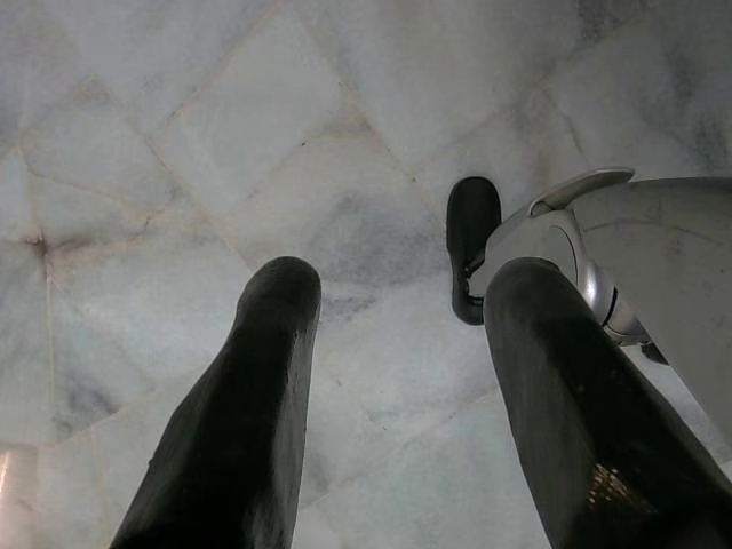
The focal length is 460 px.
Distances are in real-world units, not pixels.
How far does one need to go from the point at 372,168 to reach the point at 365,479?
0.434 m

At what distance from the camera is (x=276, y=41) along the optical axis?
564 millimetres

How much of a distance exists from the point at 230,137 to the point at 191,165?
0.063 metres

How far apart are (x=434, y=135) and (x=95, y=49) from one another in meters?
0.441

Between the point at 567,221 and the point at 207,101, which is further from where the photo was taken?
the point at 207,101

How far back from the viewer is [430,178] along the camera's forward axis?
0.582 metres

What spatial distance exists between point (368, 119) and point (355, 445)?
1.448 ft

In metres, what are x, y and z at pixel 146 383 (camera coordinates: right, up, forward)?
(-0.317, -0.152, 0.656)

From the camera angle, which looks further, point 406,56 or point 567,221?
point 406,56

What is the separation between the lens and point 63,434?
67.8 cm

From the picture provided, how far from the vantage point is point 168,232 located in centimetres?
61.5

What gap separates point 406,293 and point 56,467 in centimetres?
58.5

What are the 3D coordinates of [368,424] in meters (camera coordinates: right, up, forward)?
(0.000, -0.207, 0.646)

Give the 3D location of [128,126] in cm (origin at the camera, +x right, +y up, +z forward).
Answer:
(-31.1, 19.5, 59.3)

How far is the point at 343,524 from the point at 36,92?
0.725m

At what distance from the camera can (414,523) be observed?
0.667 metres

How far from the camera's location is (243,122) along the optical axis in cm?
58.4

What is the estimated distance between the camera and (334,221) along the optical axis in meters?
0.599

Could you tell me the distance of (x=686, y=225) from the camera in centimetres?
17.6

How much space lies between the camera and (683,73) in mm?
547

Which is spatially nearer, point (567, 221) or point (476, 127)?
point (567, 221)
